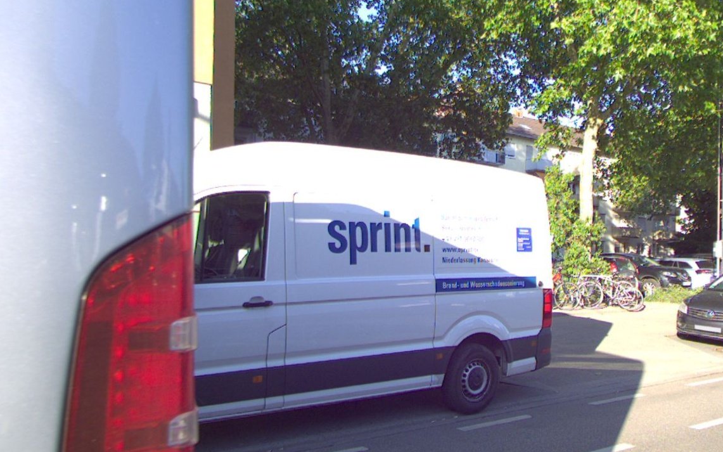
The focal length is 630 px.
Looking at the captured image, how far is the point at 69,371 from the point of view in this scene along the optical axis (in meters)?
4.66

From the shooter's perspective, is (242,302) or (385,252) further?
(385,252)

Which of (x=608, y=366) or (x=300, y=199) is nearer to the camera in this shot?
(x=300, y=199)

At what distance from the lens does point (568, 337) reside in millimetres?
10835

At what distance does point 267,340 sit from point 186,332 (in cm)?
66

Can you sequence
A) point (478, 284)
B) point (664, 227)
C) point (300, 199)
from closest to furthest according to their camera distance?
point (300, 199) < point (478, 284) < point (664, 227)

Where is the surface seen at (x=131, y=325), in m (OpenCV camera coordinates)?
(-1.67, 0.71, 4.66)

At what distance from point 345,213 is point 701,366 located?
21.6 ft

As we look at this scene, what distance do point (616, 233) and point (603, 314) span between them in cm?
5519

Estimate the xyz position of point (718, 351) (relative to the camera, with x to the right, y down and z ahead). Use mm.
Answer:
(6101, 2063, 10311)

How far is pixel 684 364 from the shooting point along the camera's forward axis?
9.12 m

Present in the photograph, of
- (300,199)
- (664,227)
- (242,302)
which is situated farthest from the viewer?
(664,227)

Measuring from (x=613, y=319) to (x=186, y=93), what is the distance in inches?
546

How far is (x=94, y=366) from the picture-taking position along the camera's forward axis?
4.68 metres

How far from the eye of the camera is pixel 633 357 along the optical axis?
939 centimetres

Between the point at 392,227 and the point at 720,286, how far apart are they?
9064 mm

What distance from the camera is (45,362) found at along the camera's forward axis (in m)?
4.37

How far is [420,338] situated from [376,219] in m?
1.20

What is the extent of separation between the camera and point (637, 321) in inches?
531

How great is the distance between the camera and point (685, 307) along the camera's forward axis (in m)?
11.6

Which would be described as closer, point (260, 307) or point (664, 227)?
point (260, 307)

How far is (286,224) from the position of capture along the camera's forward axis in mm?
5323

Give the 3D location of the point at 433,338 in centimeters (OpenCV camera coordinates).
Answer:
(71, 107, 609)
